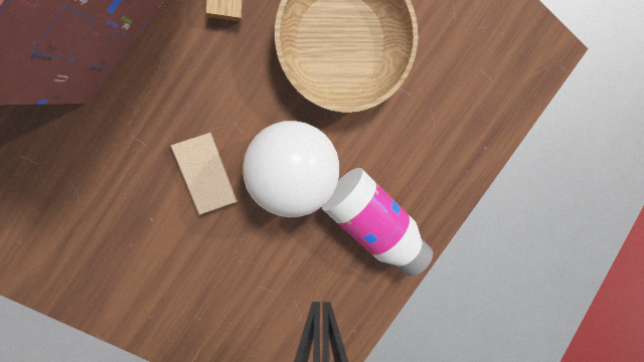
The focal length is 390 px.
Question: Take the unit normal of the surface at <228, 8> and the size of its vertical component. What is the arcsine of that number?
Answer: 90 deg

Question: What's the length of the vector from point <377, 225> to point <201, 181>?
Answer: 133 millimetres

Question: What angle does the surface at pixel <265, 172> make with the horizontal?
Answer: 37 deg

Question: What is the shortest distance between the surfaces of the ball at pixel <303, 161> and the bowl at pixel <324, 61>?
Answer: 15 millimetres

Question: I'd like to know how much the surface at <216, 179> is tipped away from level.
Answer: 0 deg

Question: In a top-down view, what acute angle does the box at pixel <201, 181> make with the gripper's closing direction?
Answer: 72 deg

